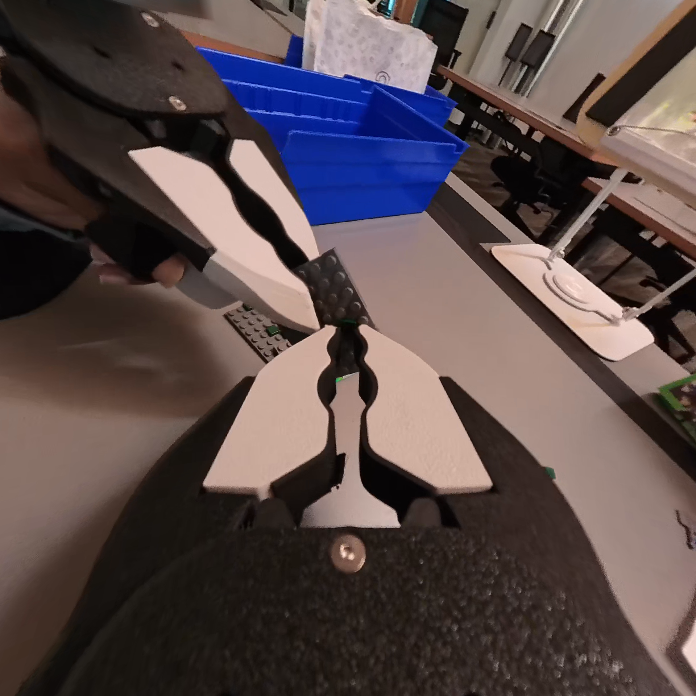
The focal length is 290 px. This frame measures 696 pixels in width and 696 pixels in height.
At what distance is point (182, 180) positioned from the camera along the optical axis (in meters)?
0.108

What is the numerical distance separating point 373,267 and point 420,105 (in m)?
0.453

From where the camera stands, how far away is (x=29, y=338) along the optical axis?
0.603ft

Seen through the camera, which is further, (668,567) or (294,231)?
(668,567)

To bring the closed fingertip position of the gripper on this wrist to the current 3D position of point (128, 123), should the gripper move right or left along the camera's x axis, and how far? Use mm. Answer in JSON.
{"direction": "left", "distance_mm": 77}

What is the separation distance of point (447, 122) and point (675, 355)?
177.97 inches

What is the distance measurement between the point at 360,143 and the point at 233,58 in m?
0.213

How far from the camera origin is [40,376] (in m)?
0.172

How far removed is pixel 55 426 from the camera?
159 mm

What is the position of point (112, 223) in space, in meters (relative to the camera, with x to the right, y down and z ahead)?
(-0.089, -0.047, 0.111)

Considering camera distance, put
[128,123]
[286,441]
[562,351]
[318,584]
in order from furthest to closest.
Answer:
1. [562,351]
2. [128,123]
3. [286,441]
4. [318,584]

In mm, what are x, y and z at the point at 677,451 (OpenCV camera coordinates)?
(326, 102, 289)

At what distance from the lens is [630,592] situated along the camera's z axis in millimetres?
190

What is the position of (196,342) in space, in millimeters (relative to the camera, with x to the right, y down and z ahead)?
(-112, -4, 215)

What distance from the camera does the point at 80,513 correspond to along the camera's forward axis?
141mm

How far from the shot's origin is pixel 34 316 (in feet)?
0.635

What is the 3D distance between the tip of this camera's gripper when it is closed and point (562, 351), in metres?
0.318

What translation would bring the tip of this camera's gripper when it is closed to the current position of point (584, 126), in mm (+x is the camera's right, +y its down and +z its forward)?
(306, -278, 233)

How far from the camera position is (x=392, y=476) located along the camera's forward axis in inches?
2.66

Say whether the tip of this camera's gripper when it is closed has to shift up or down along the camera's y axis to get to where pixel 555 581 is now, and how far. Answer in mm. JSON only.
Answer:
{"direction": "down", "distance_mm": 48}

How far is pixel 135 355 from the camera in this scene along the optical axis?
19.6cm

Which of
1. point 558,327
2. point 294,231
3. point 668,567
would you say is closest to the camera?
point 294,231

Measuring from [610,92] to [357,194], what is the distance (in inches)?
13.17

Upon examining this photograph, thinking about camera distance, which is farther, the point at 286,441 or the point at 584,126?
the point at 584,126

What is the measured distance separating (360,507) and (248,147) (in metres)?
0.203

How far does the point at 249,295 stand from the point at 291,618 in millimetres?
106

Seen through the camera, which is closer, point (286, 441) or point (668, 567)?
point (286, 441)
